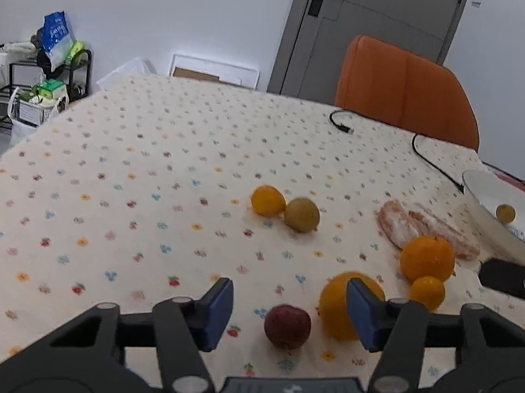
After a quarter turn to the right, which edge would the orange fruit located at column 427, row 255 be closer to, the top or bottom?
bottom

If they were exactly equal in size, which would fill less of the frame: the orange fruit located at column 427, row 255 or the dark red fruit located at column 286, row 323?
the orange fruit

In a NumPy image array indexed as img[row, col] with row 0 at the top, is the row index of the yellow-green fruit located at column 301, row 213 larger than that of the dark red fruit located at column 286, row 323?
no

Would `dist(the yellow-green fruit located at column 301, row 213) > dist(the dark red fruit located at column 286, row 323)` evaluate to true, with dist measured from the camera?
yes

